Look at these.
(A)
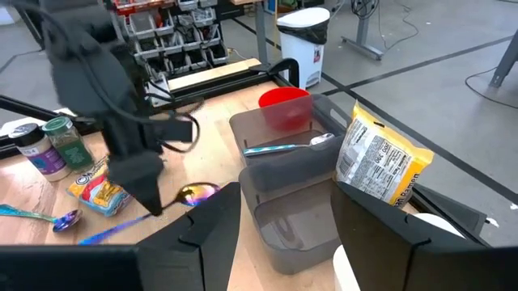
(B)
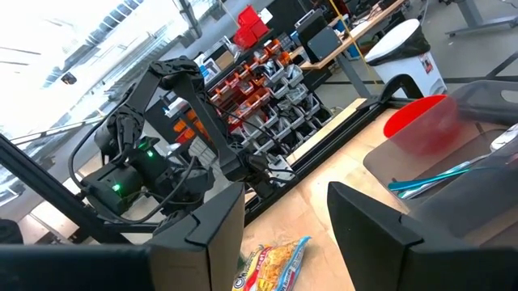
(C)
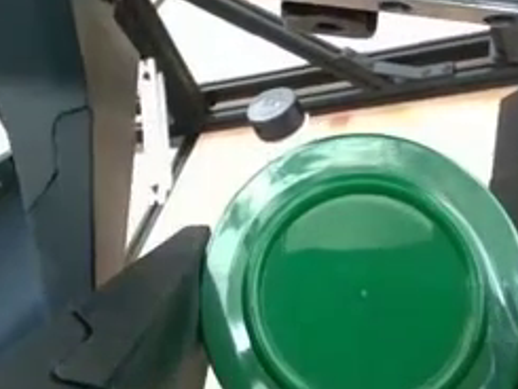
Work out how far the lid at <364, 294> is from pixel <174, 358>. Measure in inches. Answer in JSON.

{"result_in": 1.0}

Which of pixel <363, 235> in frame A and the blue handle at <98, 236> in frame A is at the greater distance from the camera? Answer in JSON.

{"result": "blue handle at <98, 236> in frame A"}

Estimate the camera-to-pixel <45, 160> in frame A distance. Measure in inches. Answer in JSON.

{"result_in": 18.9}

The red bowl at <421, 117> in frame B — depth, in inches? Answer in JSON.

{"result_in": 15.3}

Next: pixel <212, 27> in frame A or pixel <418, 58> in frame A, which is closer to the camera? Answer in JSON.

{"result": "pixel <212, 27> in frame A"}

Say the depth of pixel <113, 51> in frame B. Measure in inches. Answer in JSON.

{"result_in": 160.1}

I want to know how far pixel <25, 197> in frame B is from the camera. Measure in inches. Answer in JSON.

{"result_in": 157.3}

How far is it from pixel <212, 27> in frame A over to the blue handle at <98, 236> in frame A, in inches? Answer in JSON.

{"result_in": 82.0}

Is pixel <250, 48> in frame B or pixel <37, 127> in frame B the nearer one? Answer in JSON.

{"result": "pixel <250, 48> in frame B"}

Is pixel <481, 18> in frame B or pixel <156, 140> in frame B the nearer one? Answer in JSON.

{"result": "pixel <156, 140> in frame B"}

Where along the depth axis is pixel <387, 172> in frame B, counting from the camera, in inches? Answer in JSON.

{"result_in": 15.8}

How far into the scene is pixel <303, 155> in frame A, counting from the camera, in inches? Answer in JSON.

{"result_in": 15.9}

